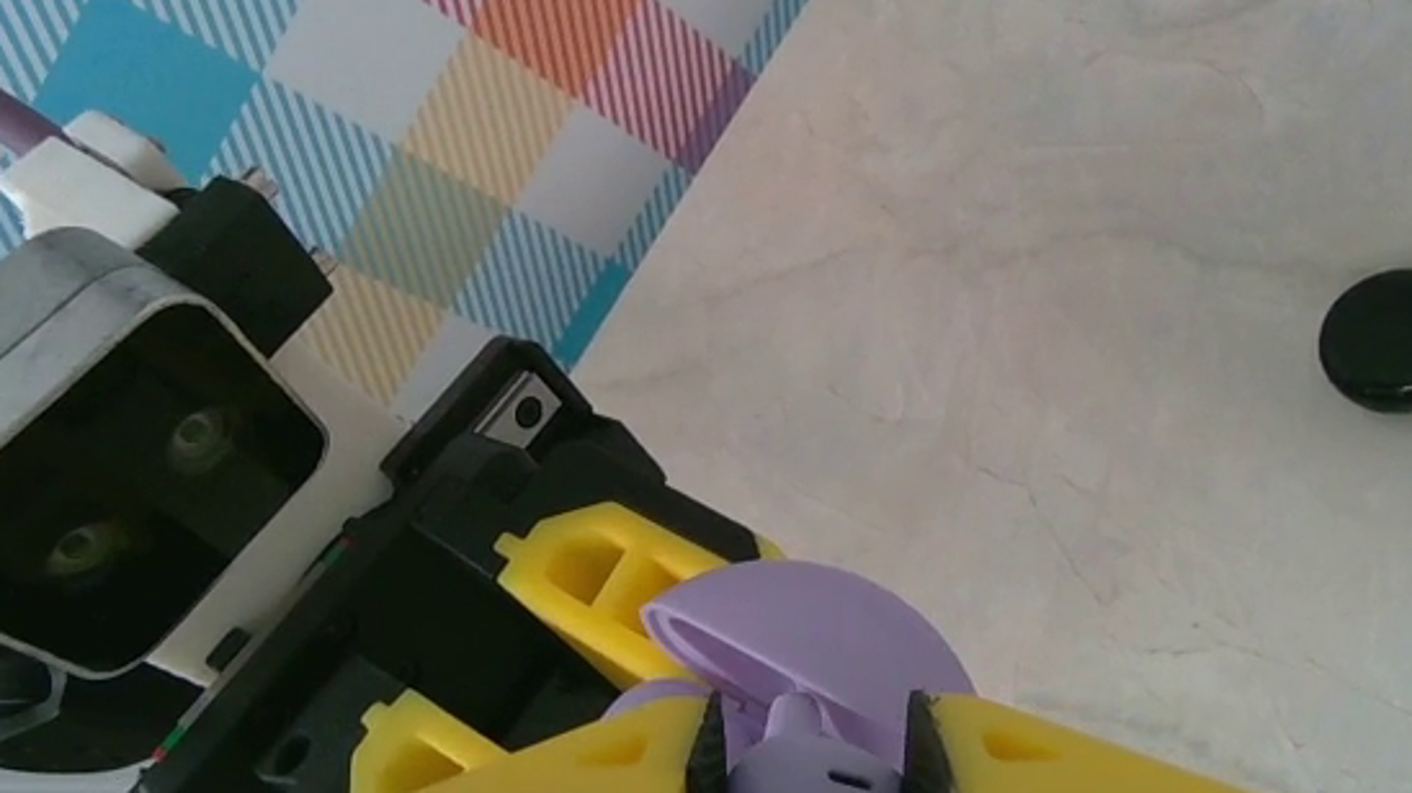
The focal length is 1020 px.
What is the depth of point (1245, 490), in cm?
36.3
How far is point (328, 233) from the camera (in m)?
0.65
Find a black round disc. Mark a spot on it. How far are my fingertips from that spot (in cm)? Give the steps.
Where the fingertips would meet: pixel (813, 748), depth ~ 9.3 cm
Black round disc: pixel (1408, 335), depth ~ 32.6 cm
Ahead = object depth - fingertip depth = 32.6 - 9.3 = 23.3 cm
Right of the fingertips ~ 19.7 cm
Down from the fingertips ~ -4.5 cm
Total distance = sqrt(ahead**2 + right**2 + down**2) = sqrt(23.3**2 + 19.7**2 + (-4.5)**2) = 30.8 cm
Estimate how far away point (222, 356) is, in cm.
12.1
